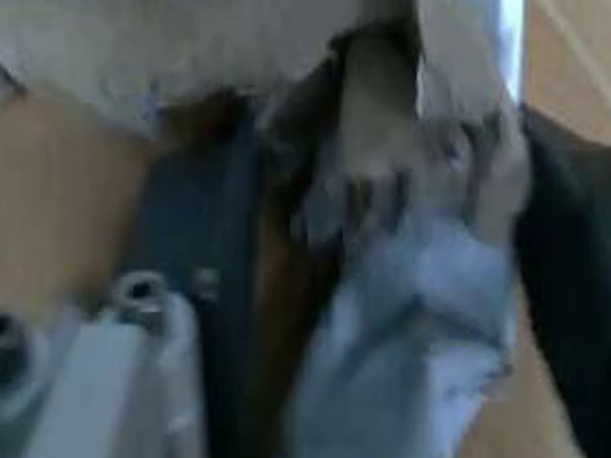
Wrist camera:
### Tell me how far it is between the point at [387, 129] and the point at [238, 162].
1) 0.2 centimetres
2) 0.5 centimetres
3) 1.1 centimetres
4) 2.4 centimetres
4

### Give the depth of the point at [387, 129] relative to the camera.
1) 11.3 centimetres
2) 18.5 centimetres
1

### What is the true 3D distance from the point at [66, 158] to the point at [173, 199]?
1) 14.1 centimetres
2) 27.5 centimetres
3) 7.2 centimetres
4) 3.7 centimetres
4

### I'd like to know which is nearer the camera: the point at [5, 188] or the point at [173, 199].
1) the point at [5, 188]
2) the point at [173, 199]
2

### Where along the depth axis is the point at [557, 131], counting from the camera?
1) 11.7 centimetres
2) 6.7 centimetres
1

### Work out how far the point at [585, 369] is from the point at [5, 188].
1) 19.4 centimetres
2) 10.2 centimetres
2

### Answer this for the image: the point at [66, 158] closer to the camera than the point at [585, 369]?
1) Yes
2) No
2

### The point at [238, 162] — depth?
1) 22.3 centimetres
2) 11.3 centimetres
2

